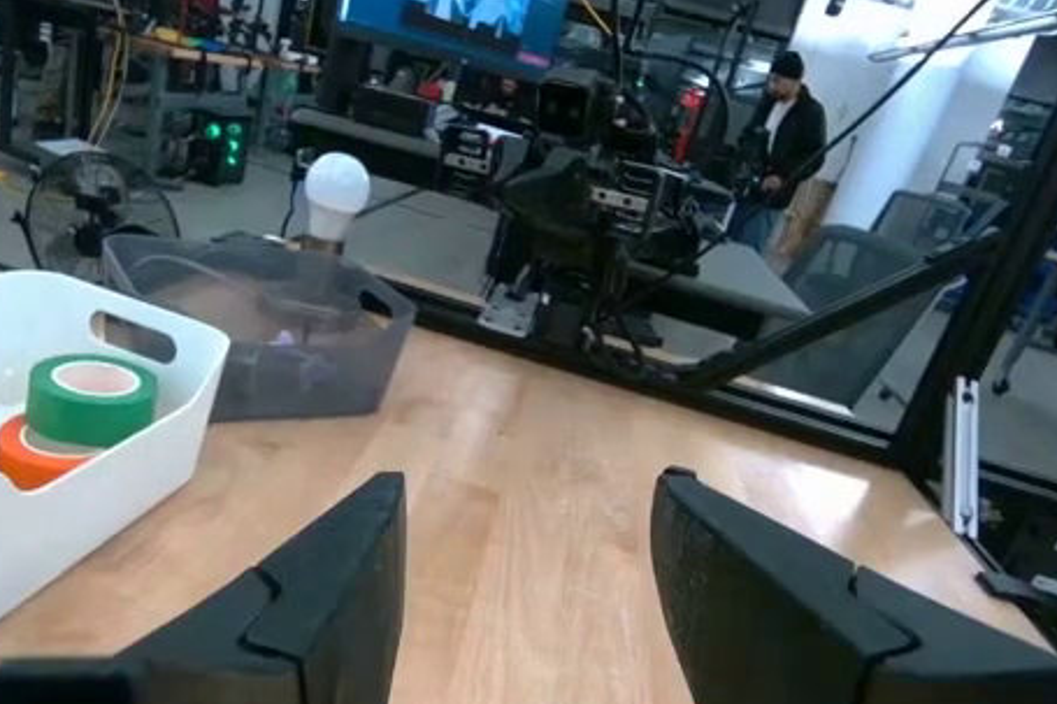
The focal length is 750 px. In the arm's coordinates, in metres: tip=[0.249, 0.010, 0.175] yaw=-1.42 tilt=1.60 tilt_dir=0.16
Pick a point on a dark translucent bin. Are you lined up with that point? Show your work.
Dark translucent bin: at (296, 370)
Where the gripper would land, going straight down: below the image
Offset right in the image ~ -0.084 m
Offset up in the image ~ 0.366 m
Image right, in the arm's axes = (cos(yaw), sin(yaw)) = (cos(-1.42), sin(-1.42)) = (0.150, -0.989)
Image up, in the arm's axes = (-sin(yaw), cos(yaw)) = (0.989, 0.150)
Move = offset right * image right + offset up * image up = -0.084 * (0.150, -0.989) + 0.366 * (0.989, 0.150) = (0.349, 0.138) m
Goal = tip + move = (0.249, 0.010) + (0.349, 0.138) = (0.598, 0.148) m
Distance to move = sqrt(0.349**2 + 0.138**2) = 0.375 m
Lined up (within 0.02 m)? 0.375 >= 0.02, so no
